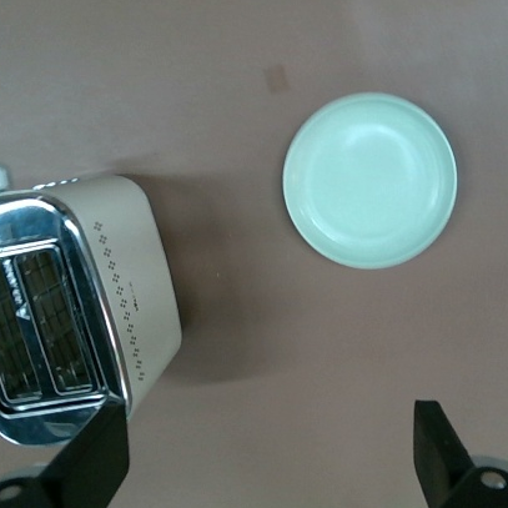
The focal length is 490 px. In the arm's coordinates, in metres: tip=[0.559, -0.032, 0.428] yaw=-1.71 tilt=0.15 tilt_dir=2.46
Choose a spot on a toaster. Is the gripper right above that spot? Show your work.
Toaster: at (53, 275)
Going straight down, the gripper lands at: (323, 205)
Gap right in the picture ~ -0.249 m
Gap up in the picture ~ -0.037 m
Picture right, in the arm's axes = (cos(yaw), sin(yaw)) = (cos(-1.71), sin(-1.71)) = (-0.139, -0.990)
Picture up, in the arm's axes = (-sin(yaw), cos(yaw)) = (0.990, -0.139)
Move = gap right * picture right + gap up * picture up = -0.249 * (-0.139, -0.990) + (-0.037) * (0.990, -0.139) = (-0.002, 0.252) m
Goal = tip + move = (0.559, -0.032) + (-0.002, 0.252) = (0.557, 0.220) m
Length of the move = sqrt((-0.002)**2 + 0.252**2) = 0.252 m
Lined up (within 0.02 m)? 0.252 >= 0.02, so no
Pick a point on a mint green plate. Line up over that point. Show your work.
Mint green plate: at (368, 165)
Going straight down, the gripper lands at: (323, 205)
Gap right in the picture ~ 0.054 m
Gap up in the picture ~ 0.047 m
Picture right, in the arm's axes = (cos(yaw), sin(yaw)) = (cos(-1.71), sin(-1.71)) = (-0.139, -0.990)
Picture up, in the arm's axes = (-sin(yaw), cos(yaw)) = (0.990, -0.139)
Move = gap right * picture right + gap up * picture up = 0.054 * (-0.139, -0.990) + 0.047 * (0.990, -0.139) = (0.039, -0.060) m
Goal = tip + move = (0.559, -0.032) + (0.039, -0.060) = (0.598, -0.092) m
Length of the move = sqrt(0.039**2 + (-0.060)**2) = 0.072 m
Already lined up (within 0.02 m)? 0.072 >= 0.02, so no
